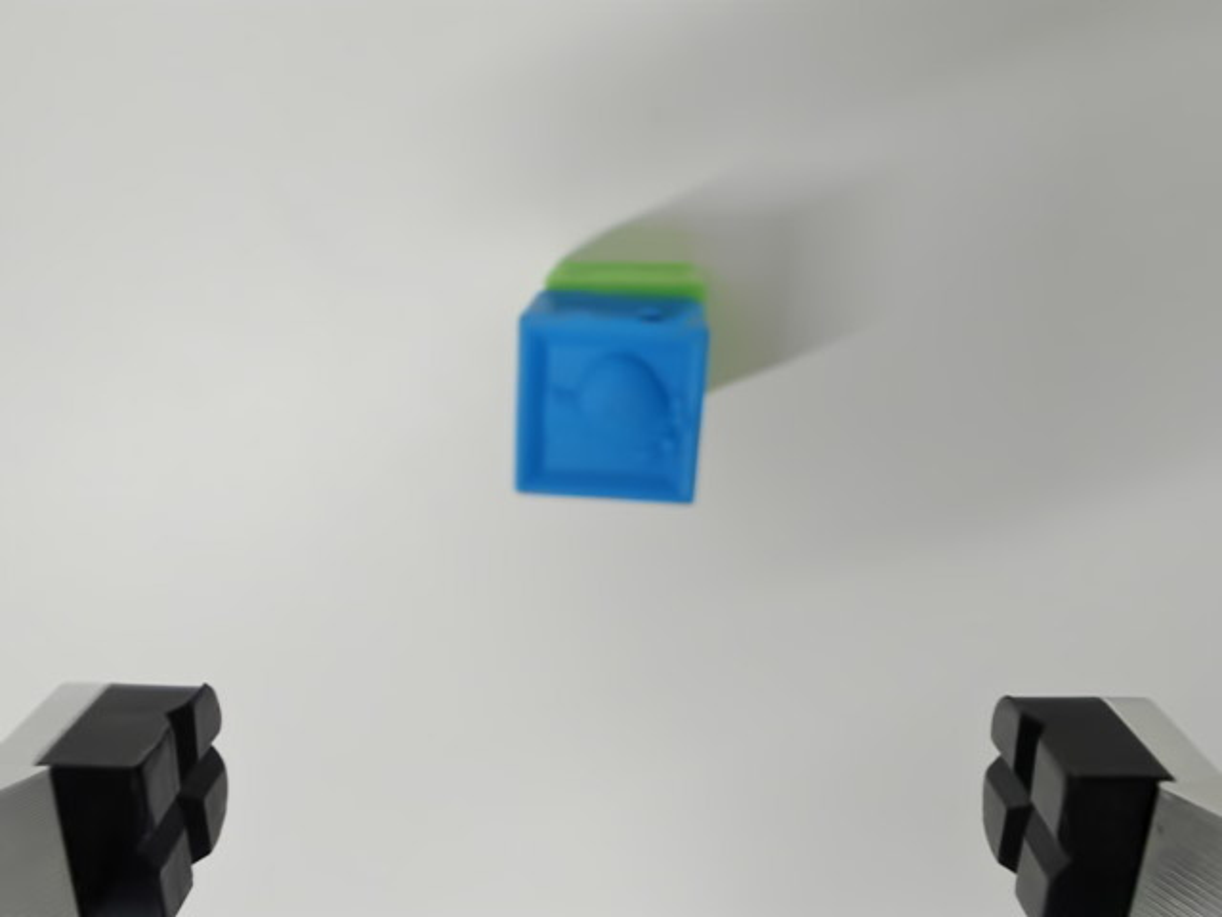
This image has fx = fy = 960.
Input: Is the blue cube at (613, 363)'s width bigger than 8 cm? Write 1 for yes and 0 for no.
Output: 0
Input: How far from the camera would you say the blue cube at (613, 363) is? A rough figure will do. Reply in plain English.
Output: The range from the camera to the blue cube at (613, 363) is 0.28 m.
